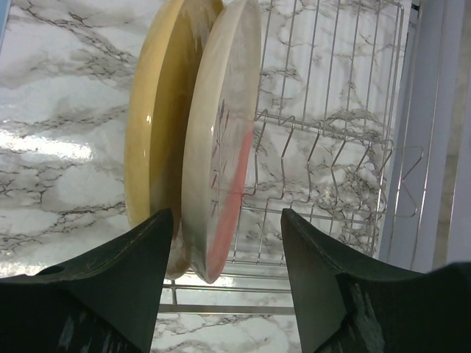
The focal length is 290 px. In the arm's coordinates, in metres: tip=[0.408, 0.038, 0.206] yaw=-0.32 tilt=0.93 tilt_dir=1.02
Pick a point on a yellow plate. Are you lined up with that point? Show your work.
Yellow plate: pixel (182, 25)
Where the gripper would land, going straight down: (183, 200)
Error right in the image ≈ -0.023 m
Error up in the image ≈ 0.092 m
Image right, in the arm's axes = (cos(yaw), sin(yaw)) = (cos(-0.32), sin(-0.32)) = (0.949, -0.315)
Image up, in the arm's axes = (-sin(yaw), cos(yaw)) = (0.315, 0.949)
Move = error right × image right + error up × image up = -0.023 × (0.949, -0.315) + 0.092 × (0.315, 0.949) = (0.007, 0.095) m
New position = tip + move = (0.408, 0.038) + (0.007, 0.095) = (0.415, 0.133) m
Distance to move = √(0.007² + 0.095²) = 0.095 m
Lined up (within 0.02 m)? 0.095 ≥ 0.02, so no
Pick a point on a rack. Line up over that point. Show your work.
Rack: pixel (324, 147)
Where the gripper would land, going straight down: (183, 200)
Error right in the image ≈ 0.187 m
Error up in the image ≈ 0.066 m
Image right, in the arm's axes = (cos(yaw), sin(yaw)) = (cos(-0.32), sin(-0.32)) = (0.949, -0.315)
Image up, in the arm's axes = (-sin(yaw), cos(yaw)) = (0.315, 0.949)
Move = error right × image right + error up × image up = 0.187 × (0.949, -0.315) + 0.066 × (0.315, 0.949) = (0.198, 0.004) m
New position = tip + move = (0.408, 0.038) + (0.198, 0.004) = (0.606, 0.042) m
Distance to move = √(0.198² + 0.004²) = 0.198 m
Lined up to begin with (within 0.02 m)? 0.198 ≥ 0.02, so no
